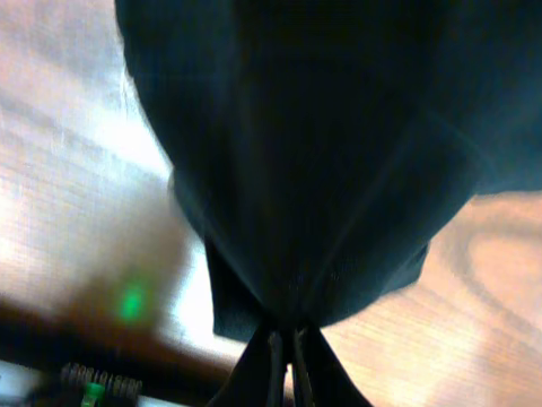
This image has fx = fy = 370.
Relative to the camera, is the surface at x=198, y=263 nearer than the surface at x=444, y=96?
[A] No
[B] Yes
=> A
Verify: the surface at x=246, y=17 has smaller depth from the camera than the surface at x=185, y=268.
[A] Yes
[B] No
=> A
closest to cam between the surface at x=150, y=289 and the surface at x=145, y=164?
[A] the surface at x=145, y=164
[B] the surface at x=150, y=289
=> A
